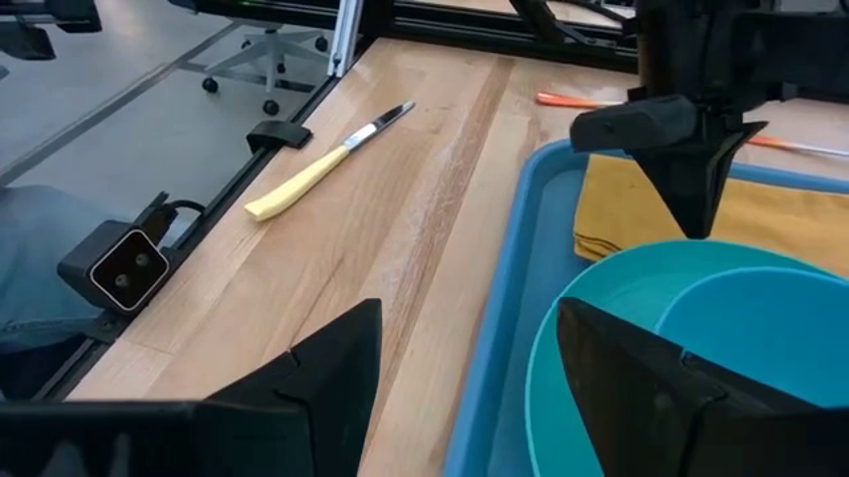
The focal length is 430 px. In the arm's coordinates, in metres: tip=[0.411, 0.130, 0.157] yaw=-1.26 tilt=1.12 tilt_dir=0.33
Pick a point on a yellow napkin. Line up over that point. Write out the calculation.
Yellow napkin: at (788, 220)
Going straight down, the gripper lands: below the picture
Gap right in the picture ≈ 0.269 m
Gap up in the picture ≈ 0.183 m
Picture right, in the arm's axes = (cos(yaw), sin(yaw)) = (cos(-1.26), sin(-1.26)) = (0.306, -0.952)
Picture up, in the arm's axes = (-sin(yaw), cos(yaw)) = (0.952, 0.306)
Move = gap right × picture right + gap up × picture up = 0.269 × (0.306, -0.952) + 0.183 × (0.952, 0.306) = (0.257, -0.200) m
Target = tip + move = (0.411, 0.130) + (0.257, -0.200) = (0.668, -0.070) m
Distance to move = √(0.257² + (-0.200)²) = 0.326 m
Lined up before moving (within 0.02 m)? 0.326 ≥ 0.02, so no
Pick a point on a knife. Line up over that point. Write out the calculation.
Knife: at (284, 196)
Going straight down, the gripper lands: below the picture
Gap right in the picture ≈ -0.130 m
Gap up in the picture ≈ 0.206 m
Picture right, in the arm's axes = (cos(yaw), sin(yaw)) = (cos(-1.26), sin(-1.26)) = (0.306, -0.952)
Picture up, in the arm's axes = (-sin(yaw), cos(yaw)) = (0.952, 0.306)
Move = gap right × picture right + gap up × picture up = -0.130 × (0.306, -0.952) + 0.206 × (0.952, 0.306) = (0.156, 0.187) m
Target = tip + move = (0.411, 0.130) + (0.156, 0.187) = (0.567, 0.317) m
Distance to move = √(0.156² + 0.187²) = 0.244 m
Lined up before moving (within 0.02 m)? 0.244 ≥ 0.02, so no
